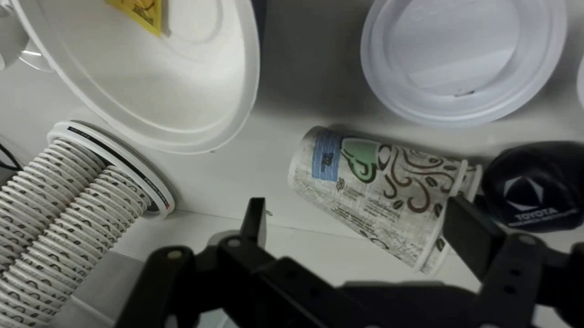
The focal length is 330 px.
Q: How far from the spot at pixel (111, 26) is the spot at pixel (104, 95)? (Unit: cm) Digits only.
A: 4.7
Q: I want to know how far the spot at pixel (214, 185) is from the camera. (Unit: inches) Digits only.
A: 19.1
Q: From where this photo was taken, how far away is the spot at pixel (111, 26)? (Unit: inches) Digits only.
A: 8.8
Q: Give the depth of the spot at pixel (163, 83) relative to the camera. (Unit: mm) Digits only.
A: 234
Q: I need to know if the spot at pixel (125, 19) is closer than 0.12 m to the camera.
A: No
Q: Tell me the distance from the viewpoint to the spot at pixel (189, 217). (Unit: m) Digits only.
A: 0.605
